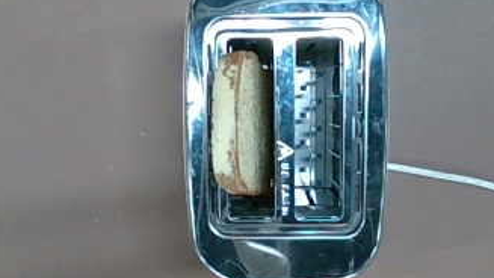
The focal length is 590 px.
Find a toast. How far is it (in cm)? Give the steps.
Pixel: (242, 121)
Edges: (241, 50), (241, 195)
Size in the image = 195 - 50 = 145 px
Physical size ≈ 10.4 cm
Distance = focal length · physical size / size in the image = 590 · 10.4 / 145 = 42.3 cm
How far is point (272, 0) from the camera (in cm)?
43.0
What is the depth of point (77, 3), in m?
0.621
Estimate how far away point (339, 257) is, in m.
0.449
